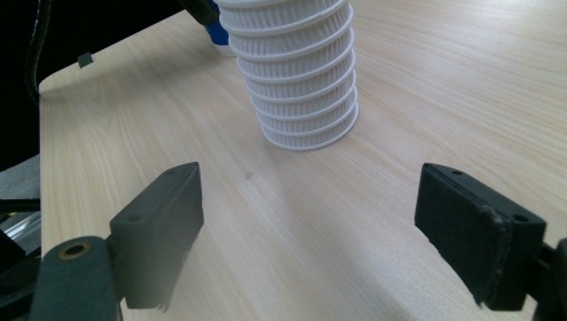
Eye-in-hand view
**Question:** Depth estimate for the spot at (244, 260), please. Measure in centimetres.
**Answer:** 16.7

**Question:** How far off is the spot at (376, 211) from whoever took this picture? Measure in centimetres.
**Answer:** 16.7

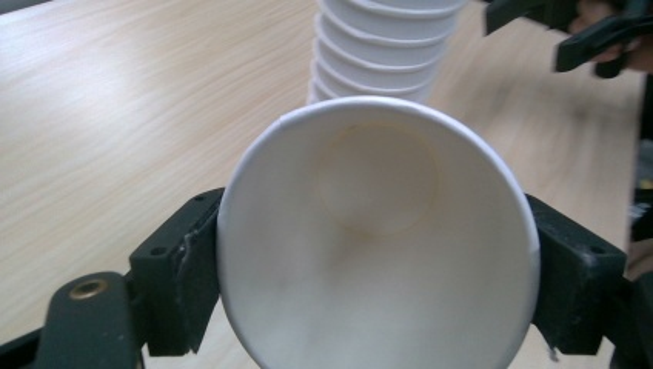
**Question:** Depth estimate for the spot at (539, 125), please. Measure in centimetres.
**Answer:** 34.4

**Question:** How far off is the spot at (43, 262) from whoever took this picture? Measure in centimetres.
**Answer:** 19.7

